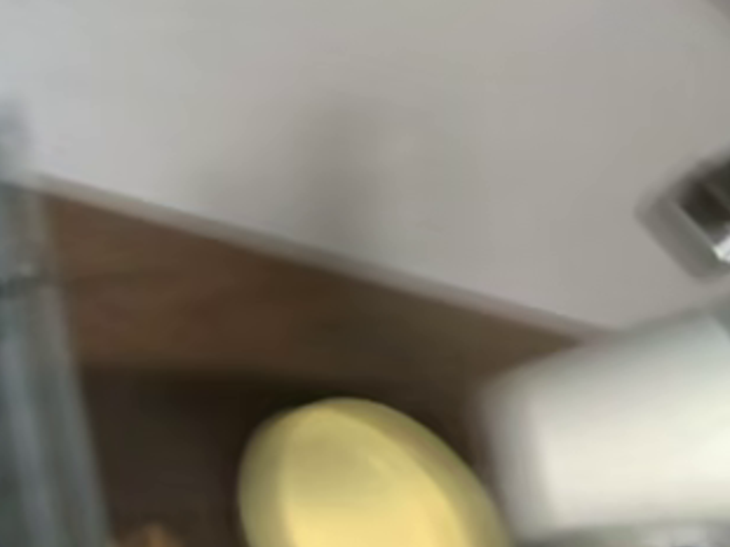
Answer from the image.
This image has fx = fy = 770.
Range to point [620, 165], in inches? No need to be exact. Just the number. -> 29
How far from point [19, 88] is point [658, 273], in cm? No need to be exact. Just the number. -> 69
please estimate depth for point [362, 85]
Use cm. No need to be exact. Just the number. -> 57
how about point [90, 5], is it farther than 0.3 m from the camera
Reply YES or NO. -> YES
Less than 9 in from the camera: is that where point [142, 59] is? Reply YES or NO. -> NO
